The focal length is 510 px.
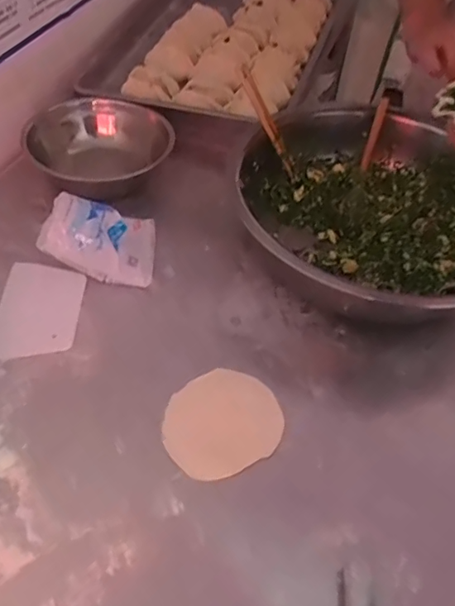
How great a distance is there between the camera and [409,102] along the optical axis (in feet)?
2.752

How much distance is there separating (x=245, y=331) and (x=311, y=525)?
24.2 centimetres

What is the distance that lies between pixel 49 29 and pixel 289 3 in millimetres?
524

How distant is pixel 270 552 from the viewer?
49.5 cm

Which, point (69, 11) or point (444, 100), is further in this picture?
point (69, 11)

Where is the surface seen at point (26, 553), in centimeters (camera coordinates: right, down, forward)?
(-18.7, 23.4, 47.6)

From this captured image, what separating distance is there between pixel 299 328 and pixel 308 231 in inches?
7.35

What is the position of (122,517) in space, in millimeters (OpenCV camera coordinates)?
(-103, 212, 507)

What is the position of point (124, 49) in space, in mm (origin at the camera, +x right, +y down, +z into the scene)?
(-207, -509, 1014)

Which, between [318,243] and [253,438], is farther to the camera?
[318,243]

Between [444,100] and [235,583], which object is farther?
[444,100]

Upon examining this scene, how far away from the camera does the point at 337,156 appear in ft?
2.794

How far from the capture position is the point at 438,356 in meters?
0.628

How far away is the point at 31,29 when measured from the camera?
0.802 meters

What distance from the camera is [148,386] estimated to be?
604 mm

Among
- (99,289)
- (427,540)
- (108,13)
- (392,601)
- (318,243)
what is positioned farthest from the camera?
(108,13)

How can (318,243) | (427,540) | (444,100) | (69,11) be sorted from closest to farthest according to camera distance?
1. (427,540)
2. (444,100)
3. (318,243)
4. (69,11)

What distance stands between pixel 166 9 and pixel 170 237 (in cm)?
65.1

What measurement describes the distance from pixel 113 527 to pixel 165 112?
2.091 feet

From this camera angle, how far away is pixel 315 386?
2.019 ft

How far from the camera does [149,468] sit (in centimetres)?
54.0

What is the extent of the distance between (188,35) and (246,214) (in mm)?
555

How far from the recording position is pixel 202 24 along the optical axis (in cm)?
102.4
